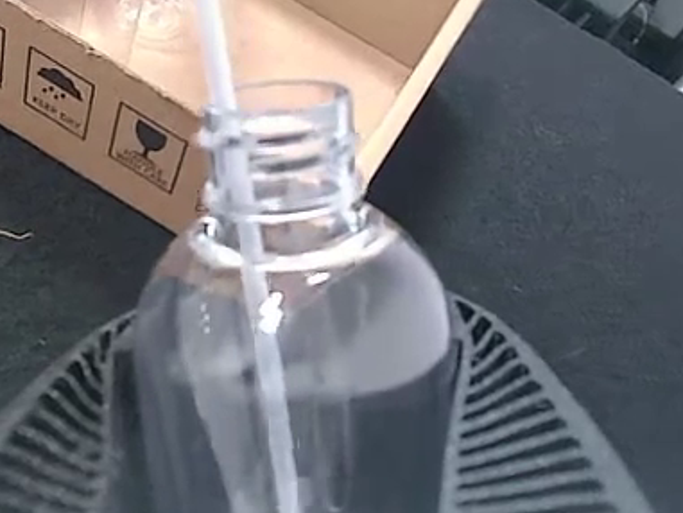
**Question:** Camera-to-spot at x=513, y=112 range?
**Answer:** approximately 33.9 cm

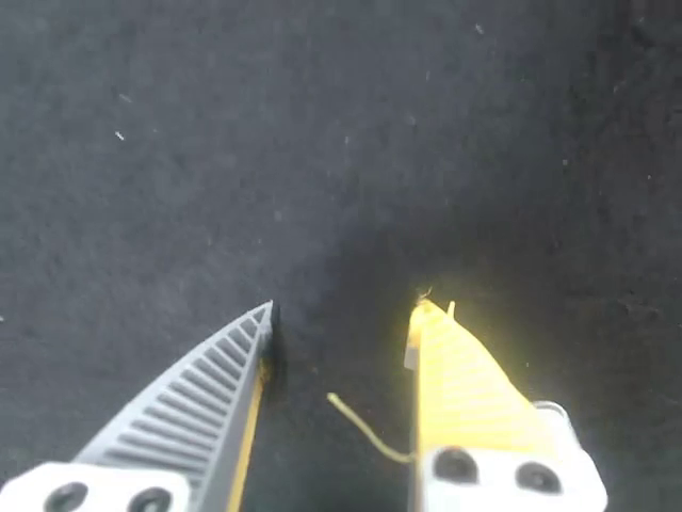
**Question:** Camera-to-spot at x=510, y=44 range?
**Answer:** approximately 13.8 cm

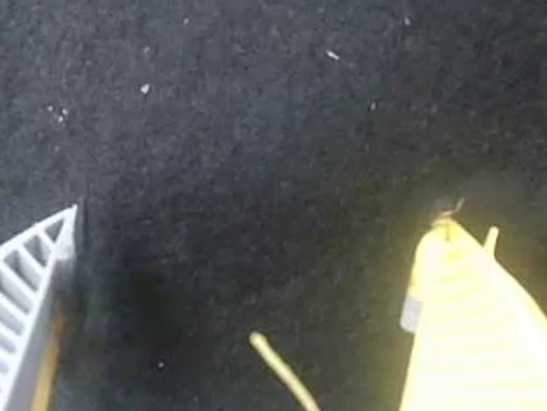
**Question:** Camera-to-spot at x=201, y=172 range?
**Answer:** approximately 13.7 cm

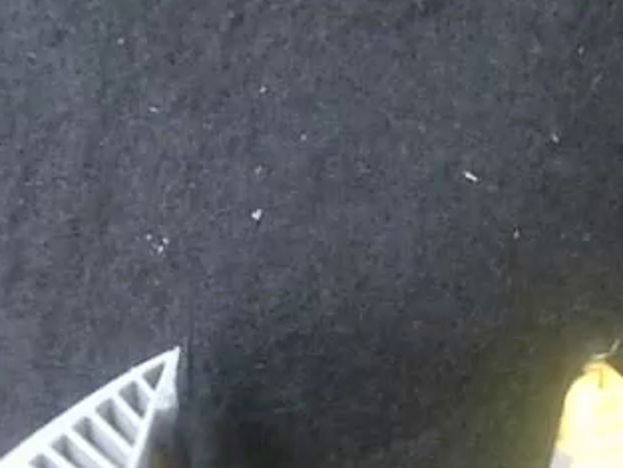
**Question:** Camera-to-spot at x=128, y=345 range?
**Answer:** approximately 13.8 cm

